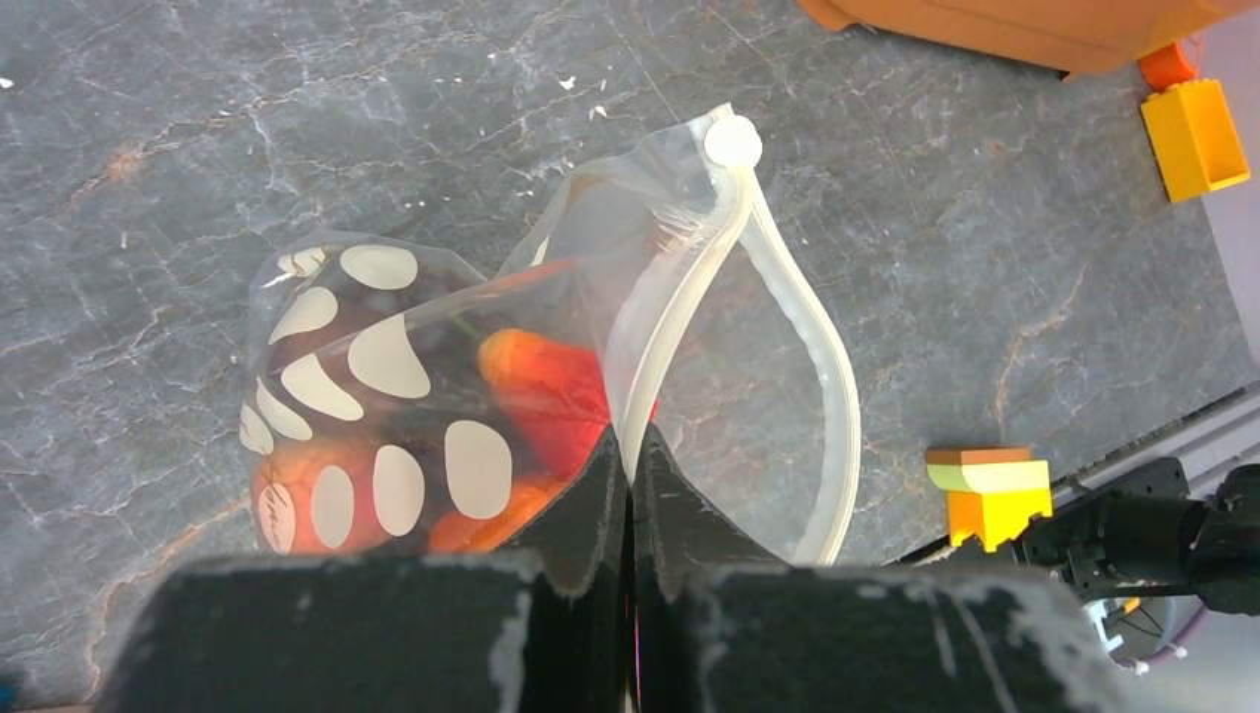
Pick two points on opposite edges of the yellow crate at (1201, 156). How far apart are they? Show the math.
Actual span ≈ 9.9 cm
Edges: (1177, 84), (1211, 191)
Span in pixels = √((1211 - 1177)² + (191 - 84)²) = 112 px
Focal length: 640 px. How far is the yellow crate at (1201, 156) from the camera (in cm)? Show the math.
Depth = focal length · actual span / span in pixels = 640 · 9.9 / 112 = 56.6 cm
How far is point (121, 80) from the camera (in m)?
0.305
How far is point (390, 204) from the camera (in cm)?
34.2
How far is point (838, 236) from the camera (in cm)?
44.6
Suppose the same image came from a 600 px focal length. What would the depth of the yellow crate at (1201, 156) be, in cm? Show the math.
Depth = focal length · actual span / span in pixels = 600 · 9.9 / 112 = 53.0 cm
